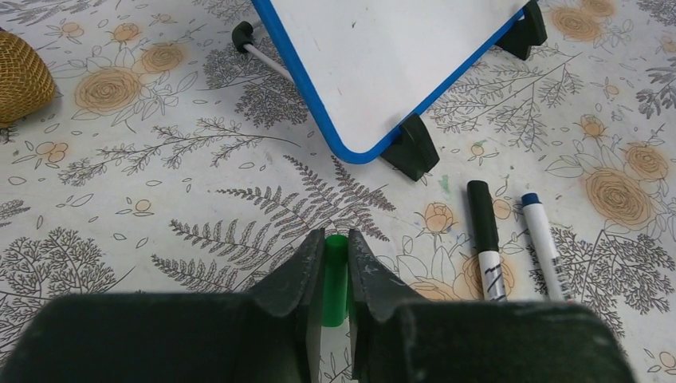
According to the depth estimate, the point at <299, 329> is 6 cm from the camera.
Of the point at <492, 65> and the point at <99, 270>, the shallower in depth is the point at <99, 270>.
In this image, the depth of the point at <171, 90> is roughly 22 cm.
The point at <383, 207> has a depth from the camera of 19 cm.
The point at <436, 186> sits 20 cm from the camera.
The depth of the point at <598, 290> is 18 cm.
